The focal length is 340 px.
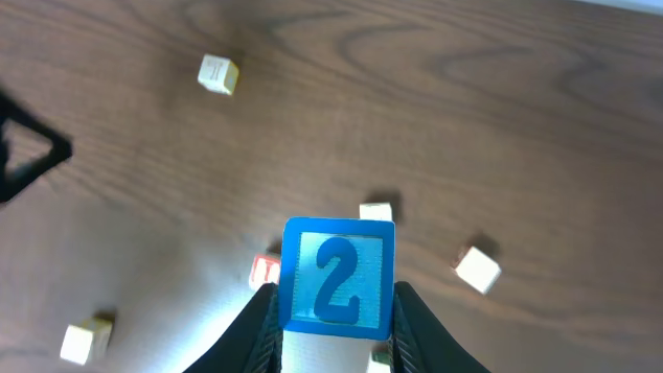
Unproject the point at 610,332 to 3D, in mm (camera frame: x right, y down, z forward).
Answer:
(277, 146, 336)

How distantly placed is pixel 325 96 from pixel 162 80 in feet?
0.653

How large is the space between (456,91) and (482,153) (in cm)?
7.3

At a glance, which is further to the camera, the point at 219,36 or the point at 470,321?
the point at 219,36

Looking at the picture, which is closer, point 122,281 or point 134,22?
point 122,281

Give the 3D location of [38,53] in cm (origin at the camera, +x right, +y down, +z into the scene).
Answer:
(-37.1, -16.8, 42.2)

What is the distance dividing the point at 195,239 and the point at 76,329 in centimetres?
15.1

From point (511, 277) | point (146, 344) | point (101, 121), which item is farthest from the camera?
point (101, 121)

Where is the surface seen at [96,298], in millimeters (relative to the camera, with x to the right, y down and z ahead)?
(-273, 130, 389)

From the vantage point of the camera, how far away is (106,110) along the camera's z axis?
1.335ft

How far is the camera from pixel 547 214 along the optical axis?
1.150 ft

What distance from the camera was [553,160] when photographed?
0.354 meters

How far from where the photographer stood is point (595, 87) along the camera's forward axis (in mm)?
357

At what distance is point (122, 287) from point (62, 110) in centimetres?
23.2

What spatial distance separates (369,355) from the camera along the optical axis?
355mm

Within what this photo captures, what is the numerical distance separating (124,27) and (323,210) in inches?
13.22

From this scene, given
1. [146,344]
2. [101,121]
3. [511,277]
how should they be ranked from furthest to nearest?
[101,121]
[146,344]
[511,277]

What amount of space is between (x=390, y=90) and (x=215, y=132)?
0.205 meters

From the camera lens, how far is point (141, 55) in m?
0.408

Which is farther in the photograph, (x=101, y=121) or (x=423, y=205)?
(x=101, y=121)

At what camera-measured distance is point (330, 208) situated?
37.2 centimetres

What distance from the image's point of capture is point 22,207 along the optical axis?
0.407 m

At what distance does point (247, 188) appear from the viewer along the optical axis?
38.3cm
